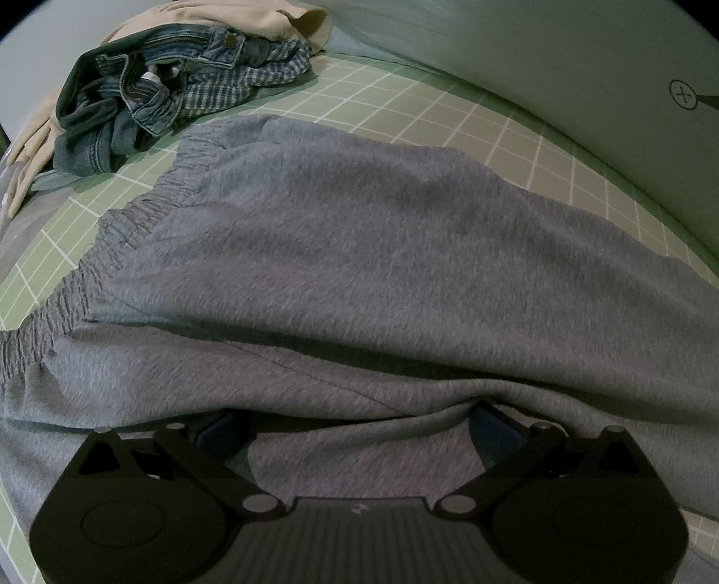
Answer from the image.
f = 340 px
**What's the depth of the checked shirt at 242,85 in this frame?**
26.3 cm

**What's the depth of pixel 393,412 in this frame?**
12.9 cm

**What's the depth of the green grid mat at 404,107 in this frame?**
28.1 cm

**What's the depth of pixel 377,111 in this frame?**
27.6 cm

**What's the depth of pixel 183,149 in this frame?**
21.4 cm

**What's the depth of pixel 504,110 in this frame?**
29.2 cm

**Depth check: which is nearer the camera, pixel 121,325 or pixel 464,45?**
Pixel 121,325

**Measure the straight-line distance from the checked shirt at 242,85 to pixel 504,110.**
28.4 cm

